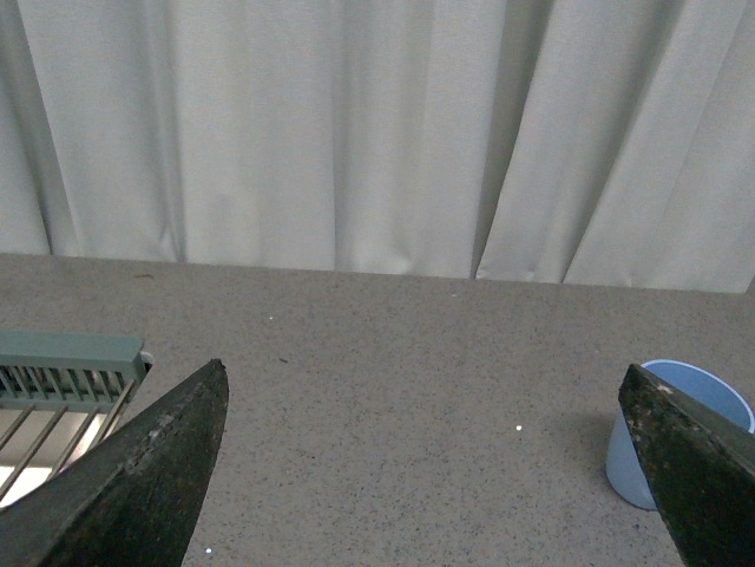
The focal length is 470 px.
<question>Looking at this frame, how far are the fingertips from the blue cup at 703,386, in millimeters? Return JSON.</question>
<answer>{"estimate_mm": 374}</answer>
